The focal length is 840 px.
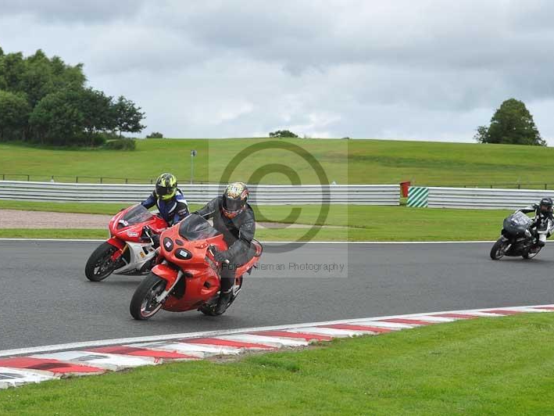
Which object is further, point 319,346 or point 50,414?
point 319,346

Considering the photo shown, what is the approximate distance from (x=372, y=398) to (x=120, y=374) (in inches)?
83.1

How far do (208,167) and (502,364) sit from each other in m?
68.1

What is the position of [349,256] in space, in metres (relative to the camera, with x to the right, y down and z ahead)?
(1.64, 1.08, 18.89)

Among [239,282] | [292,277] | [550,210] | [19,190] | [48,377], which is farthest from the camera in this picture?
[19,190]

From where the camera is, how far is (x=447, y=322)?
10708mm

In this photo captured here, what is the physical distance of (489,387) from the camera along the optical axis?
273 inches

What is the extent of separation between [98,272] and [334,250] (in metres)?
8.21

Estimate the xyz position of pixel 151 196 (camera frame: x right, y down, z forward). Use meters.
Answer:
(-1.98, -0.18, 13.31)

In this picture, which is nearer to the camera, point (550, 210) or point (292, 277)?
point (292, 277)

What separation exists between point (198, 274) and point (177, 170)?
216 ft

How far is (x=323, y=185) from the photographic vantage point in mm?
39528

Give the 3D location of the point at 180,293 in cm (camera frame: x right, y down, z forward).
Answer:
(-114, 101, 994)

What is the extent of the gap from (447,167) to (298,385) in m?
74.1

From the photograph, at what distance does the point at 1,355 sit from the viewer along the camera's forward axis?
7.78 meters

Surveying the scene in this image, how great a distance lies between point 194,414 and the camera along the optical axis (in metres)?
5.87

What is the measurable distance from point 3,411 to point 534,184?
2370 inches

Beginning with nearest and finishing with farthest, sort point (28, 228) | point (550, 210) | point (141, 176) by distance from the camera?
point (550, 210), point (28, 228), point (141, 176)

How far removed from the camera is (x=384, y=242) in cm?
2286

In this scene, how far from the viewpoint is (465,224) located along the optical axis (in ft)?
99.0

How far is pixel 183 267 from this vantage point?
9.74 meters

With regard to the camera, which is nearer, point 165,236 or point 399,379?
point 399,379

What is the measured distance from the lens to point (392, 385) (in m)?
6.94
